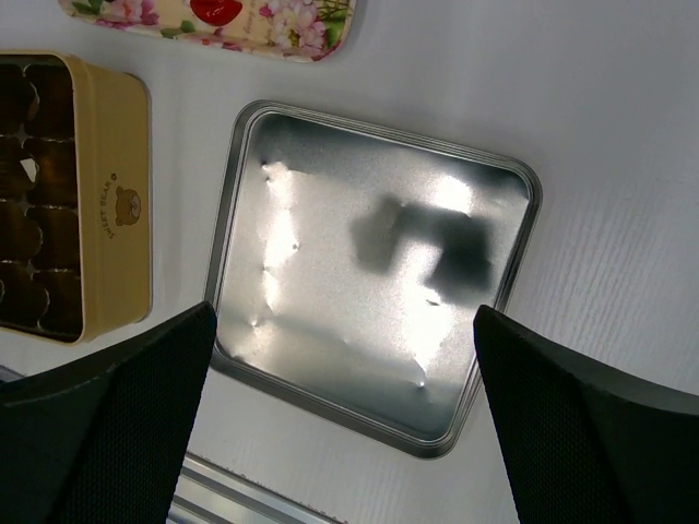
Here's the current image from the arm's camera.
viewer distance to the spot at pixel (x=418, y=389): 26.8 cm.
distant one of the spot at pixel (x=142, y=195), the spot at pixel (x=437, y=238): The spot at pixel (x=142, y=195).
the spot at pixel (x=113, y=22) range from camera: 27.6 cm.
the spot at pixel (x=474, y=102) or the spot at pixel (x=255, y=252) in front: The spot at pixel (x=474, y=102).
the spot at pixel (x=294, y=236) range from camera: 27.6 cm.
